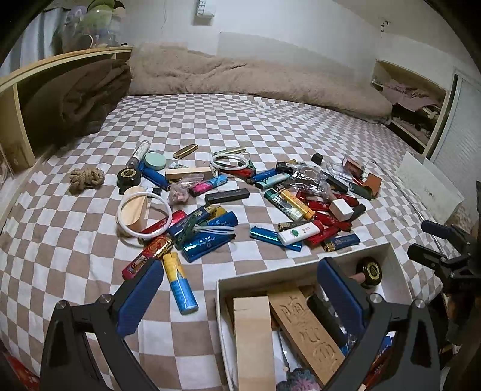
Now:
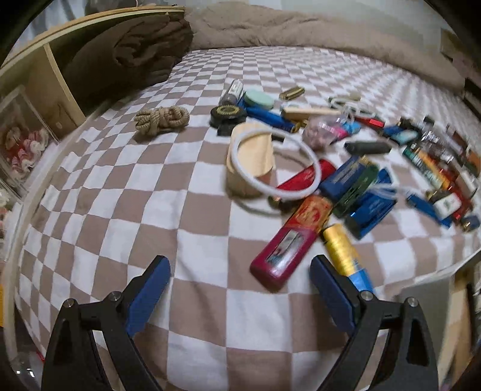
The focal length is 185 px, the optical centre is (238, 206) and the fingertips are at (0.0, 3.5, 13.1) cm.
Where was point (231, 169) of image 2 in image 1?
[116, 220]
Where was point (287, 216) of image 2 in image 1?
[145, 247]
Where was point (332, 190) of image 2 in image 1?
[174, 231]
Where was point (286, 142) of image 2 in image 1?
[157, 200]
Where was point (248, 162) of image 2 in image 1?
[126, 216]
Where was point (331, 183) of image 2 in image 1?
[175, 227]
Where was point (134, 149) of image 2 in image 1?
[69, 199]
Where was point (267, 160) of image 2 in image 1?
[137, 214]
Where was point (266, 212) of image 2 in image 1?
[136, 245]
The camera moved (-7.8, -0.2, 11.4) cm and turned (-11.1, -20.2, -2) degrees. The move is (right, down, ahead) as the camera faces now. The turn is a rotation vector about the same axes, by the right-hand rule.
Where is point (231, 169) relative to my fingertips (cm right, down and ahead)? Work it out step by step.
Same point in image 1: (116, 220)
Lens distortion: too large to triangulate
Estimated depth ≈ 14.6 cm
Right of the camera = (x − centre x) × depth / focal length = (231 − 238) × 14.6 / 185 = -0.6 cm
Down from the camera = (y − centre y) × depth / focal length = (169 − 206) × 14.6 / 185 = -2.9 cm
Offset = (right, down, depth) − fingertips = (-0.6, -2.9, 14.6) − (0.0, 3.5, 13.1) = (-0.6, -6.4, 1.5) cm
Is that point where the fingertips would close? no
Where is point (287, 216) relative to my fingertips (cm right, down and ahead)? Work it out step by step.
Same point in image 1: (145, 247)
Lens distortion: too large to triangulate
Estimated depth ≈ 14.2 cm
Right of the camera = (x − centre x) × depth / focal length = (287 − 238) × 14.2 / 185 = 3.8 cm
Down from the camera = (y − centre y) × depth / focal length = (216 − 206) × 14.2 / 185 = 0.8 cm
Offset = (right, down, depth) − fingertips = (3.8, 0.8, 14.2) − (0.0, 3.5, 13.1) = (3.8, -2.7, 1.1) cm
Is that point where the fingertips would close? no
